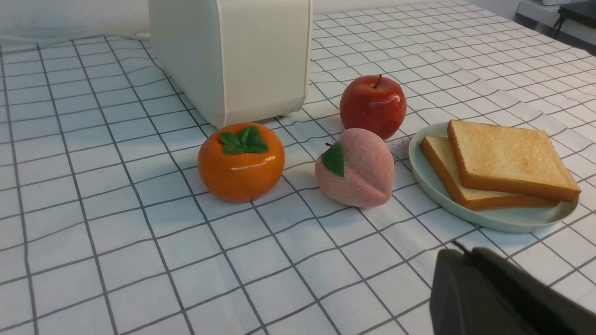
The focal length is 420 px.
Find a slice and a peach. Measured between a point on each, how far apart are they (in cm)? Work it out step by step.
Slice: pixel (508, 159), depth ≈ 47.7 cm
Peach: pixel (355, 168), depth ≈ 39.6 cm
Difference across the image ≈ 18.3 cm
Depth difference = 47.7 − 39.6 = 8.1 cm
Distance = √(difference across the image² + depth difference²) = √(18.3² + 8.1²) = 20.0 cm
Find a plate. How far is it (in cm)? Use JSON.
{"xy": [512, 220], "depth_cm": 44.5}
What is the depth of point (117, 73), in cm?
60.4
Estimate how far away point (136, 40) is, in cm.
70.4
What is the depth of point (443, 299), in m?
0.105
